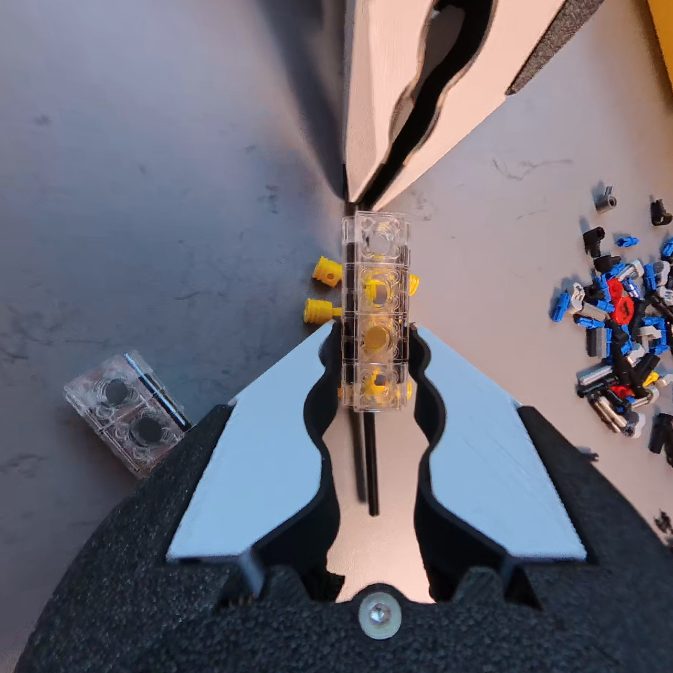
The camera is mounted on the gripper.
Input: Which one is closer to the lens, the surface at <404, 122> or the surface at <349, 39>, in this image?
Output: the surface at <349, 39>
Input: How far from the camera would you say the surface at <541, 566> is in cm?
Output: ~5.5 centimeters
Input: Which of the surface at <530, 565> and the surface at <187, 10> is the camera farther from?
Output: the surface at <187, 10>
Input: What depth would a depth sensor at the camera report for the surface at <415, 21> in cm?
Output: ~12.3 centimeters
